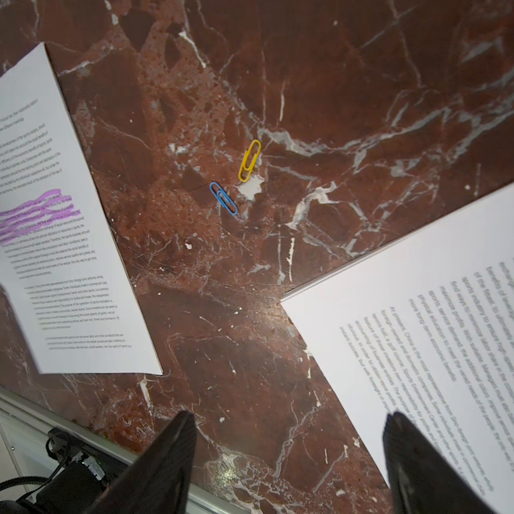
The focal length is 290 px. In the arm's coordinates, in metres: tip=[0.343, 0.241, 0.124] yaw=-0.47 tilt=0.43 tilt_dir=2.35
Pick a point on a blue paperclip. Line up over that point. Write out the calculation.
Blue paperclip: at (221, 195)
Where the gripper would land: (358, 286)
Gap right in the image ≈ -0.105 m
Gap up in the image ≈ 0.051 m
Image right, in the arm's axes = (cos(yaw), sin(yaw)) = (cos(-0.47), sin(-0.47)) = (0.892, -0.453)
Image up, in the arm's axes = (-sin(yaw), cos(yaw)) = (0.453, 0.892)
Move = gap right · image right + gap up · image up = -0.105 · (0.892, -0.453) + 0.051 · (0.453, 0.892) = (-0.071, 0.093) m
New position = tip + move = (0.343, 0.241) + (-0.071, 0.093) = (0.272, 0.334) m
Distance to move = √((-0.071)² + 0.093²) = 0.117 m
Lined up already (within 0.02 m)? 0.117 ≥ 0.02, so no
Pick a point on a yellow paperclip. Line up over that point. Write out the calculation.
Yellow paperclip: at (244, 168)
Where the gripper would land: (358, 286)
Gap right in the image ≈ -0.085 m
Gap up in the image ≈ 0.069 m
Image right, in the arm's axes = (cos(yaw), sin(yaw)) = (cos(-0.47), sin(-0.47)) = (0.892, -0.453)
Image up, in the arm's axes = (-sin(yaw), cos(yaw)) = (0.453, 0.892)
Move = gap right · image right + gap up · image up = -0.085 · (0.892, -0.453) + 0.069 · (0.453, 0.892) = (-0.045, 0.100) m
New position = tip + move = (0.343, 0.241) + (-0.045, 0.100) = (0.298, 0.341) m
Distance to move = √((-0.045)² + 0.100²) = 0.110 m
Lined up already (within 0.02 m)? 0.110 ≥ 0.02, so no
